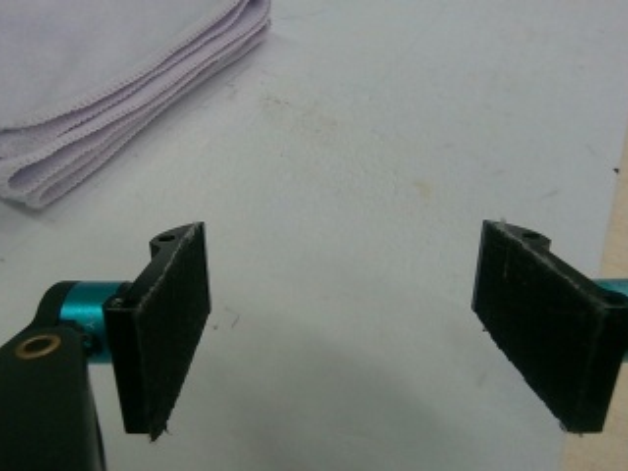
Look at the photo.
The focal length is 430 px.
Query: Which is the far one, point (x=524, y=50) or the towel seen at (x=67, y=89)?
Result: point (x=524, y=50)
Query: Which is closer: point (x=489, y=442), point (x=295, y=59)?
Result: point (x=489, y=442)
Query: what is distance between point (x=524, y=50) and point (x=464, y=79)
Result: 56 millimeters
Query: how far away is point (x=409, y=446) from the camera in this shot
Result: 121 millimeters
Query: What distance is point (x=187, y=189) from the camera at?
Result: 186 millimeters
